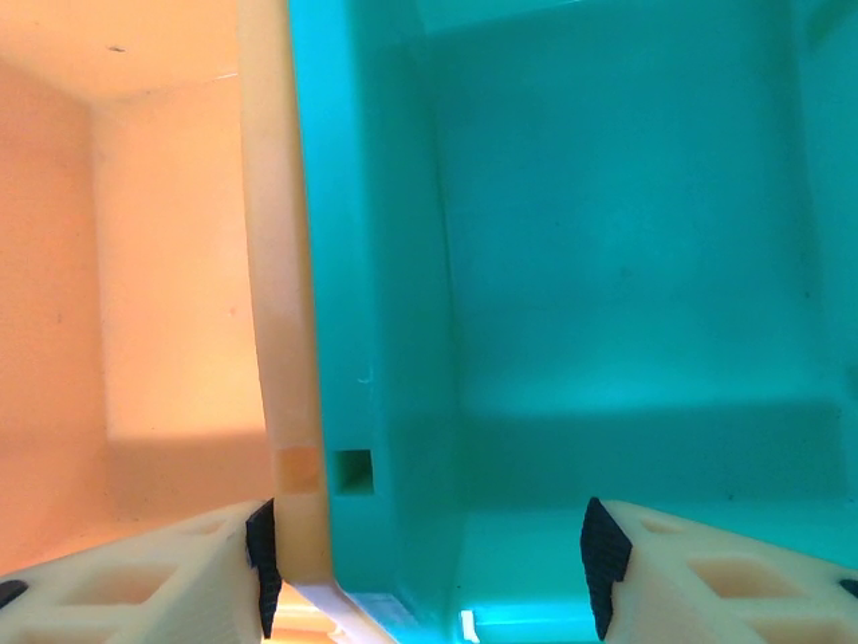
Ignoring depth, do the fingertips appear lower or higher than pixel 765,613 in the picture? higher
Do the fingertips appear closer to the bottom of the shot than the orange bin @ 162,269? yes
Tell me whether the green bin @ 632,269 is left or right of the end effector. right
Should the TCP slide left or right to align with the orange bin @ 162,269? left
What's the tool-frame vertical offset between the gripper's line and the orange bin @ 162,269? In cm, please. 1.3cm up
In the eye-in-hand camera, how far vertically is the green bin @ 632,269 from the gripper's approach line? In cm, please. 2.5cm up
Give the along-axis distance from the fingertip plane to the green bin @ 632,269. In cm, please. 6.7cm
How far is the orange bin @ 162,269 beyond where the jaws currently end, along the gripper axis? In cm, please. 10.0cm
